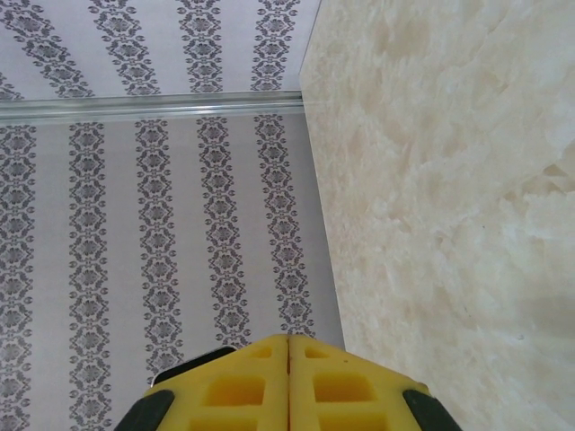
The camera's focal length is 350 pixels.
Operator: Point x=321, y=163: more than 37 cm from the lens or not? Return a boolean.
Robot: True
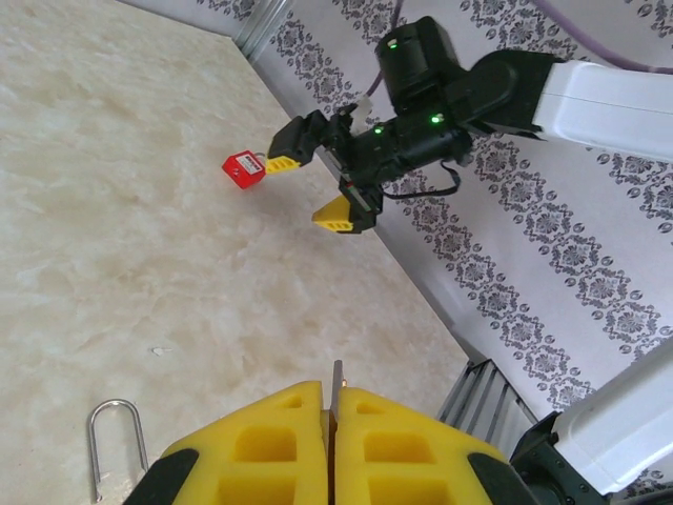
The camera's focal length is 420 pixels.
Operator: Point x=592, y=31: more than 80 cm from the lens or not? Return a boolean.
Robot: False
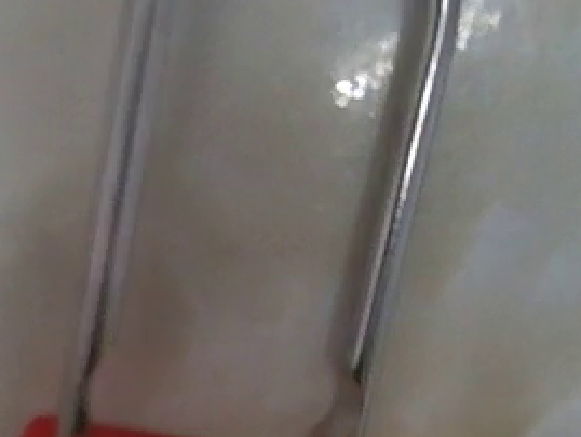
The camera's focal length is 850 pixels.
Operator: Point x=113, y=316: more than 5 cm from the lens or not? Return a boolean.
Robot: True
